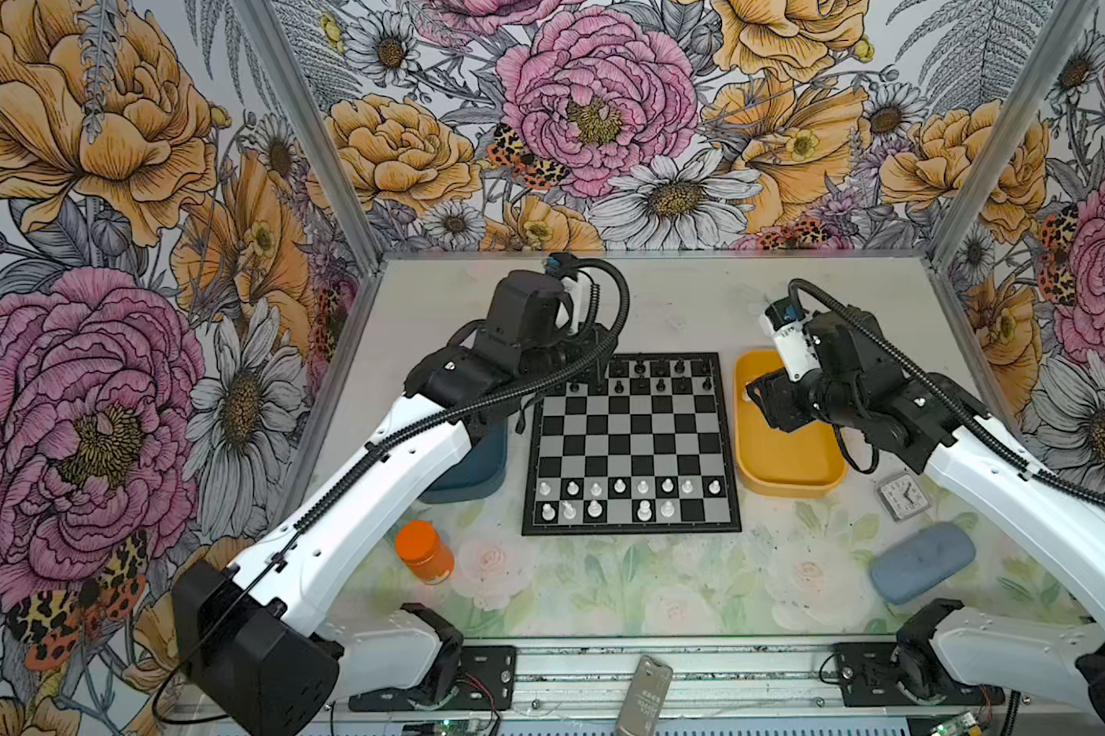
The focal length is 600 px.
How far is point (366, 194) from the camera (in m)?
1.160
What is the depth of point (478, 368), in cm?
53.1
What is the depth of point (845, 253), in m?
1.289
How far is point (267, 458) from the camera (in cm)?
92.4
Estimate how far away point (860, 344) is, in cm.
57.7
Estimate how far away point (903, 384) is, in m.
0.594
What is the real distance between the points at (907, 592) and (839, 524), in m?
0.120
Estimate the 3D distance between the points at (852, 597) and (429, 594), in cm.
57.8
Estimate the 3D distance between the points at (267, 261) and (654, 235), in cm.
69.6
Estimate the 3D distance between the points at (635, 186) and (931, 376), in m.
0.713
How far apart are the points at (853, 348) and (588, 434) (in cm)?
49.7
